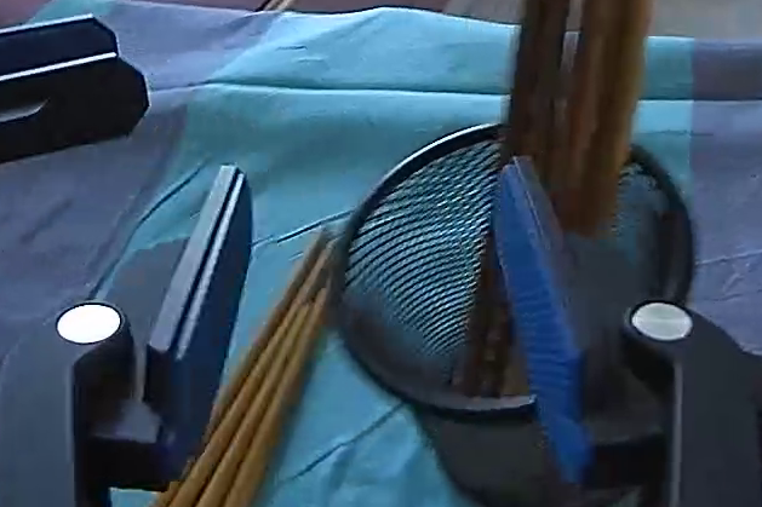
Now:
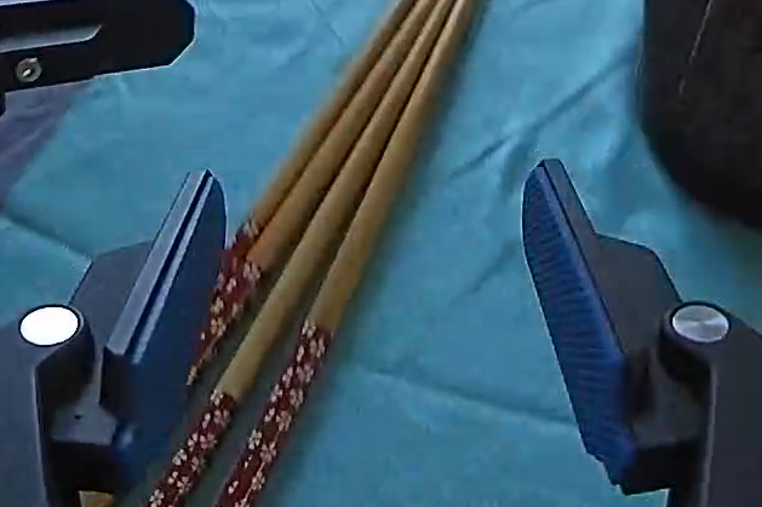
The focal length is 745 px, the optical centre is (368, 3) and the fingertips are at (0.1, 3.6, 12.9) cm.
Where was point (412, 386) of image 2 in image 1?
out of view
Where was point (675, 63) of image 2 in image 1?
[452, 392]
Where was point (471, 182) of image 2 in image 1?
[307, 482]
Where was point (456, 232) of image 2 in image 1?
out of view
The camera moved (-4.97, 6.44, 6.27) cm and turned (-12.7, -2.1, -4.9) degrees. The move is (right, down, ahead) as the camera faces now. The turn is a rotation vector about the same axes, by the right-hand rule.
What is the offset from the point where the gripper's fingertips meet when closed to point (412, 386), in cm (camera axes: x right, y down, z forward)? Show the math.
In image 1: out of view, so can't triangulate
Depth: about 14.8 cm
Right of the camera: about 1.0 cm
Down from the camera: about 8.4 cm
From the fingertips = (right, down, depth) - fingertips = (1.0, 8.4, 14.8) - (0.1, 3.6, 12.9) = (0.9, 4.8, 1.9) cm
Would the fingertips close on that exact spot? no
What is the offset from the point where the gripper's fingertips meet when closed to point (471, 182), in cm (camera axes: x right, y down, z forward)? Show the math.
In image 1: (307, 482)
Lens distortion: too large to triangulate
Depth: about 18.2 cm
Right of the camera: about 2.6 cm
Down from the camera: about 4.5 cm
From the fingertips = (right, down, depth) - fingertips = (2.6, 4.5, 18.2) - (0.1, 3.6, 12.9) = (2.5, 0.9, 5.3) cm
Would the fingertips close on that exact spot? no
